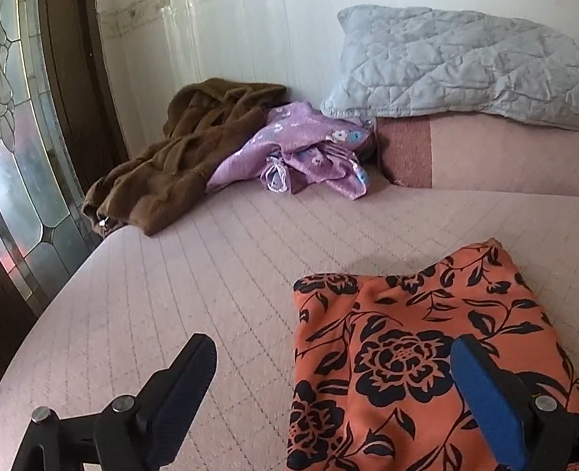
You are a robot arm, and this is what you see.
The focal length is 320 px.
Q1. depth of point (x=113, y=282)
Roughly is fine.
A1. 0.45 meters

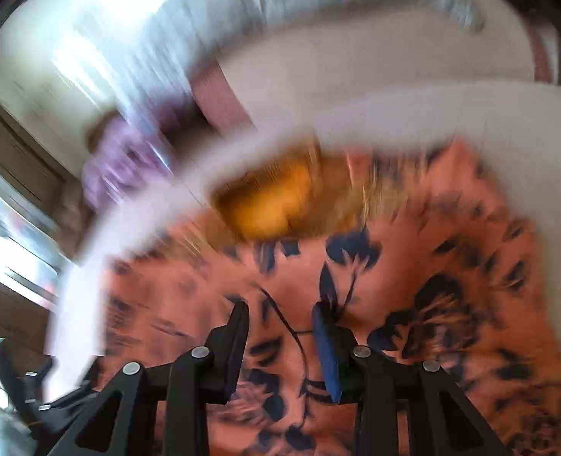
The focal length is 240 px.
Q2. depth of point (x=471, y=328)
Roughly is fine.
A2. 0.08 meters

